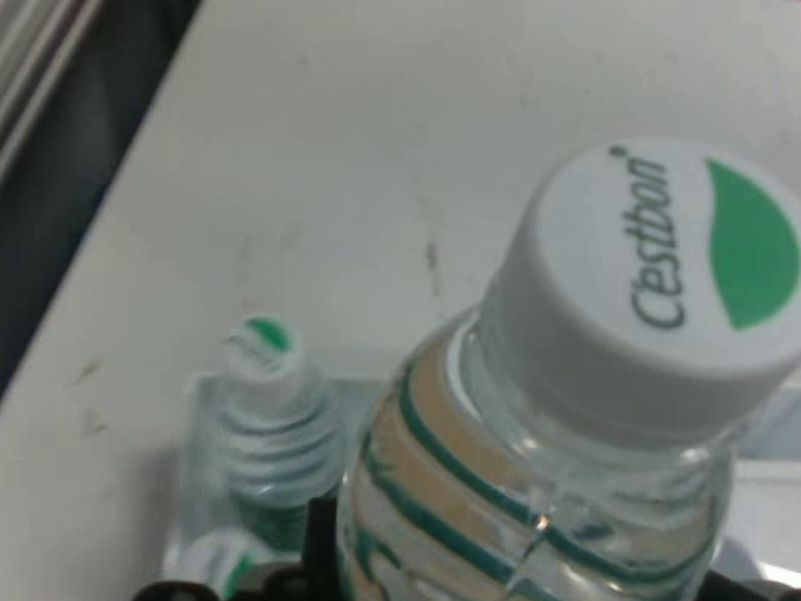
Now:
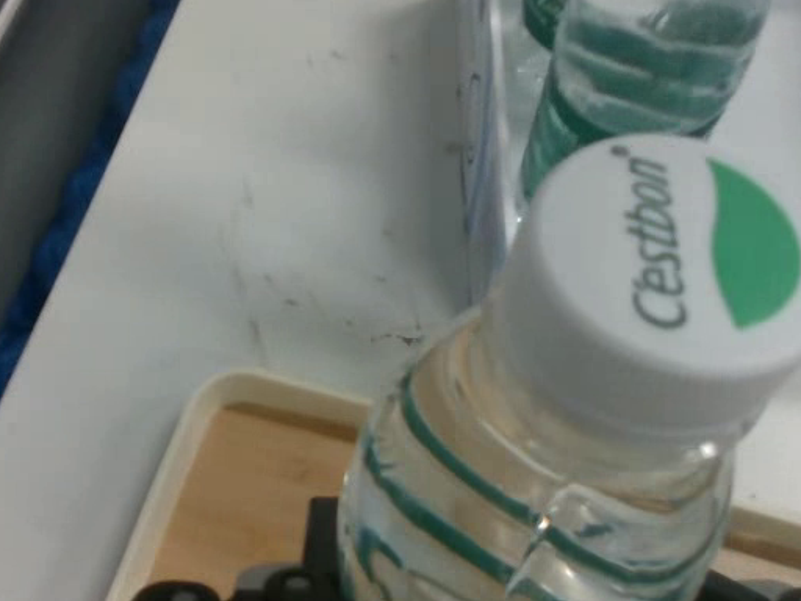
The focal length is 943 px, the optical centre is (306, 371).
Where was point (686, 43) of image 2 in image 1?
out of view
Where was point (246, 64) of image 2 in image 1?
[40, 502]
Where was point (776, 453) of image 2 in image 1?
out of view
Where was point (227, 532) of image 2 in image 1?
out of view
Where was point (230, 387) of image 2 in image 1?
out of view
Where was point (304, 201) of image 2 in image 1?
out of view
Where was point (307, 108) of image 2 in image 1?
[82, 549]
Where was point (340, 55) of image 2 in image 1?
[118, 496]
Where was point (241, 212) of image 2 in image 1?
out of view
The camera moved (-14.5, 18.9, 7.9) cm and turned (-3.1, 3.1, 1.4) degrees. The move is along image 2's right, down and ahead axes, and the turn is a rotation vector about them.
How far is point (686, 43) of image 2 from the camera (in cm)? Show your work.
In image 1: out of view, so can't triangulate
Depth: about 28.6 cm
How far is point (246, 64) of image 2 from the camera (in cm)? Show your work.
In image 1: (40, 502)
Lens distortion: small
With the camera's turn undone = (40, 502) rotated by (3.1, -3.1, -1.4) degrees = (-11, 459)
Parallax in y = 459 - 64 = 395 px
Pixels from centre = 459 - 371 = 88 px
Depth = (focal length * move down - pixels from centre * move ahead) / parallax = (943 * 18.9 - 88 * 7.9) / 395 = (17822.7 - 695.2) / 395 = 17127.5 / 395 = 43.4 cm
